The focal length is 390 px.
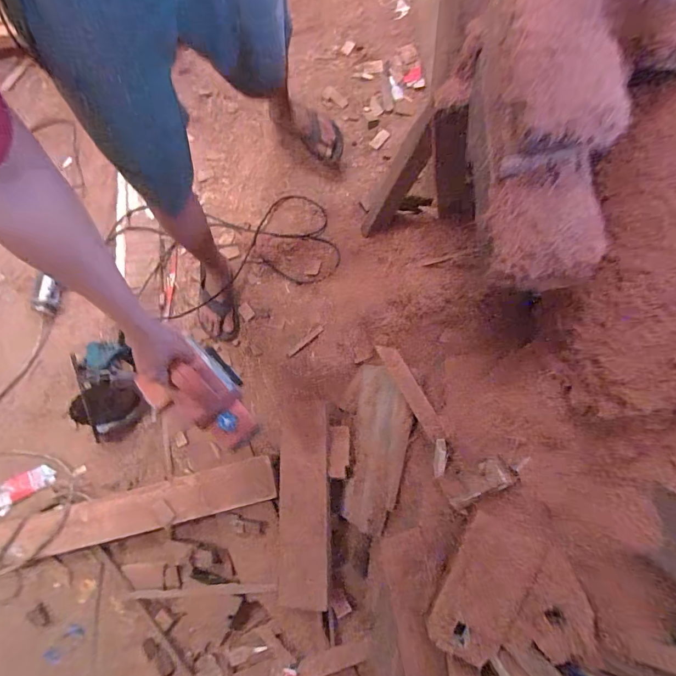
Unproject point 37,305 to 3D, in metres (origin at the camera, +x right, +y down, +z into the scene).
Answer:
(-0.917, -0.097, 1.112)

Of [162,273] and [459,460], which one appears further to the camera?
[162,273]

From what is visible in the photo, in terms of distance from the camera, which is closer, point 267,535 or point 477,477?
point 477,477

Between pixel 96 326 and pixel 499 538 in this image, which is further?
pixel 96 326

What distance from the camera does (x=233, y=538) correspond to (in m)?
0.962

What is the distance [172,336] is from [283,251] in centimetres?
74.7

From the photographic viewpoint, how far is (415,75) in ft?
5.137

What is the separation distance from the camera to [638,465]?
2.555ft

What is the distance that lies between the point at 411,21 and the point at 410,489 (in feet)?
5.817

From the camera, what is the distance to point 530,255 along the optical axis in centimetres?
60.4

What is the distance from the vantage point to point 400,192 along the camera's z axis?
3.595 ft

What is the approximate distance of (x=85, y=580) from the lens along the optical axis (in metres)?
0.996

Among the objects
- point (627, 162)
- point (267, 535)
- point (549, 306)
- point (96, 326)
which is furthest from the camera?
point (96, 326)

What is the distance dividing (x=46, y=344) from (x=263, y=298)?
2.315 feet

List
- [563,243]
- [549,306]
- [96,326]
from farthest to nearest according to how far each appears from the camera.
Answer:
[96,326] > [549,306] > [563,243]

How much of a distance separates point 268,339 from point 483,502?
27.81 inches

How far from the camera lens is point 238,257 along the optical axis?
48.68 inches

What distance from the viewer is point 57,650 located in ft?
3.184

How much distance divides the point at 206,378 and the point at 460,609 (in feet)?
2.373

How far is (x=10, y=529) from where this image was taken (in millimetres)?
981

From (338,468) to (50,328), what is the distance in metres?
0.995

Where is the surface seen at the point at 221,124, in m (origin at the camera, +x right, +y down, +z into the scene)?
(-0.422, -0.750, 1.397)

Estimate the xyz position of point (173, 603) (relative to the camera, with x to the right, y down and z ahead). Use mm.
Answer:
(-460, 741, 993)
